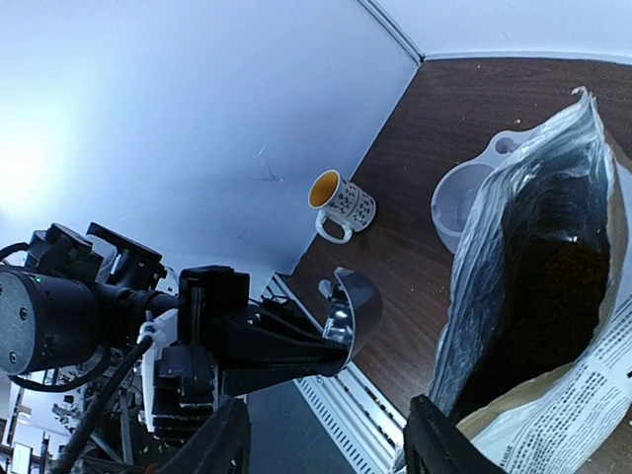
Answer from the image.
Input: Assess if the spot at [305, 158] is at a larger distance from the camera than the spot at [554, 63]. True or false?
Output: true
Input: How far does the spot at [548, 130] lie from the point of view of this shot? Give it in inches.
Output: 5.5 inches
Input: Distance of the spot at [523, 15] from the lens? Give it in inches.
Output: 18.5 inches
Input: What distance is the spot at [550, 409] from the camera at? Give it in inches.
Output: 6.2 inches
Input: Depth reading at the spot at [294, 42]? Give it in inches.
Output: 27.3 inches
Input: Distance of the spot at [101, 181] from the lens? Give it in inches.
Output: 23.8 inches
